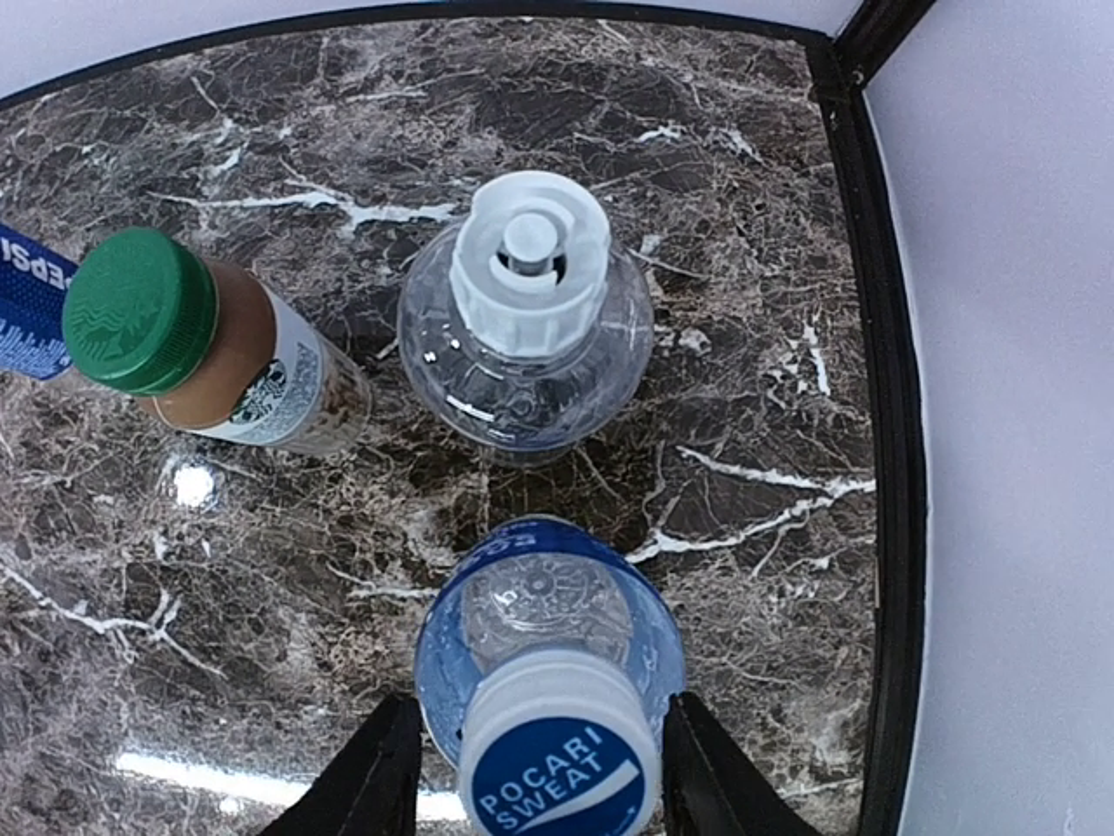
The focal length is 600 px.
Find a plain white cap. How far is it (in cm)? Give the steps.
Pixel: (531, 305)
Endpoints: (454, 258), (606, 271)
Span in the image = √((606 − 454)² + (271 − 258)²) = 153 px
Real span ≈ 2.9 cm
Depth = focal length × real span ÷ span in the image = 600 × 2.9 ÷ 153 = 11.4 cm
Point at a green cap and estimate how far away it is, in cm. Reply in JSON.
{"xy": [141, 300], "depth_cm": 11.7}
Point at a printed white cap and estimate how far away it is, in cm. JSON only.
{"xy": [559, 749], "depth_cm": 7.3}
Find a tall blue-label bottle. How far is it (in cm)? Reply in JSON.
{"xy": [37, 274], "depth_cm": 17.8}
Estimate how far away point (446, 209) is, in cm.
29.9
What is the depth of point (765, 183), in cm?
31.0
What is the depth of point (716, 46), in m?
0.32
